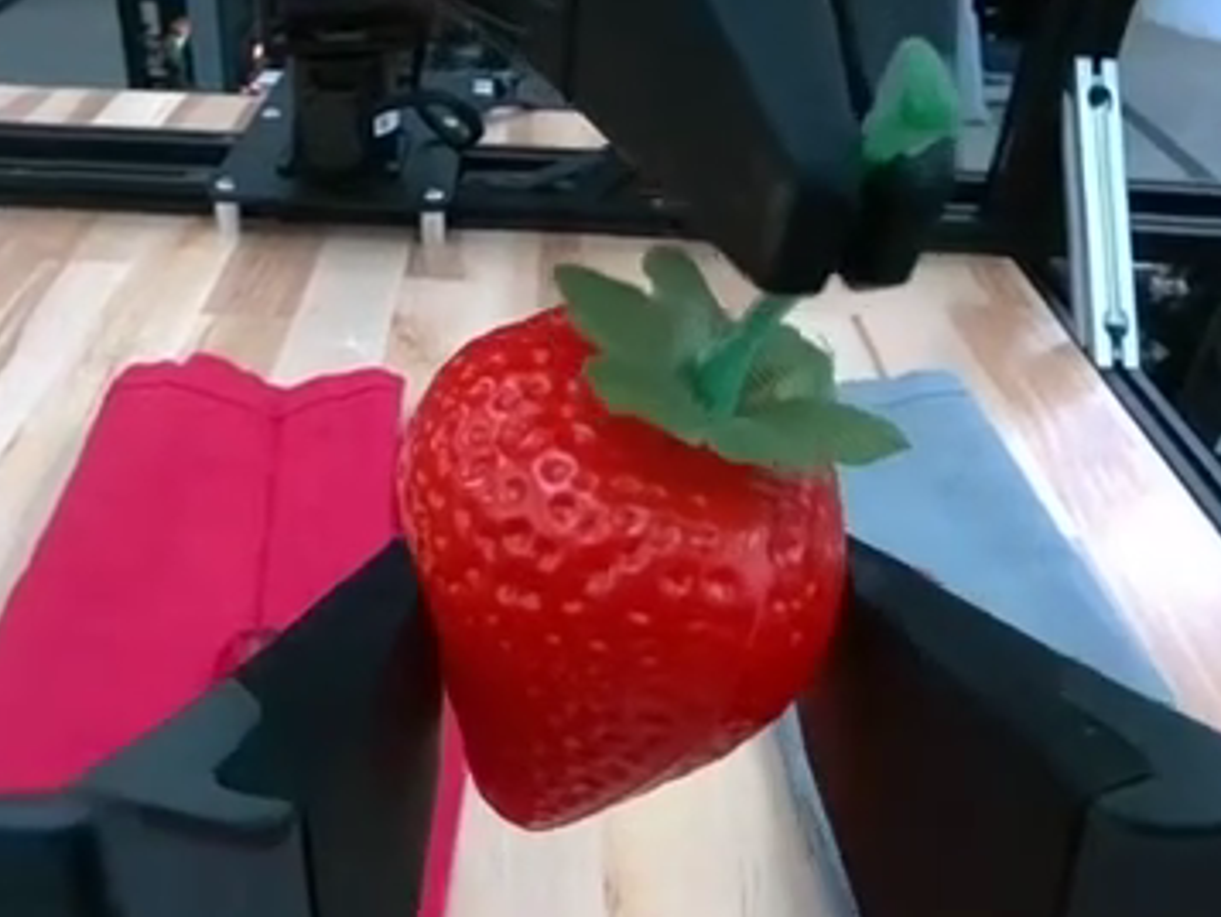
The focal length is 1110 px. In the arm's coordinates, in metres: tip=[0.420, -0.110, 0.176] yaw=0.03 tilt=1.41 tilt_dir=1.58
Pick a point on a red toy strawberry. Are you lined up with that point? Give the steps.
Red toy strawberry: pixel (610, 583)
Going straight down, the gripper lands at: (613, 580)
Gap right in the image ≈ -0.004 m
Gap up in the image ≈ -0.022 m
Image right, in the arm's axes = (cos(yaw), sin(yaw)) = (cos(0.03), sin(0.03)) = (1.000, 0.030)
Image up, in the arm's axes = (-sin(yaw), cos(yaw)) = (-0.030, 1.000)
Move = gap right × image right + gap up × image up = -0.004 × (1.000, 0.030) + (-0.022) × (-0.030, 1.000) = (-0.003, -0.022) m
Goal = tip + move = (0.420, -0.110) + (-0.003, -0.022) = (0.417, -0.132) m
Distance to move = √((-0.003)² + (-0.022)²) = 0.022 m
Lined up (within 0.02 m)? 0.022 ≥ 0.02, so no
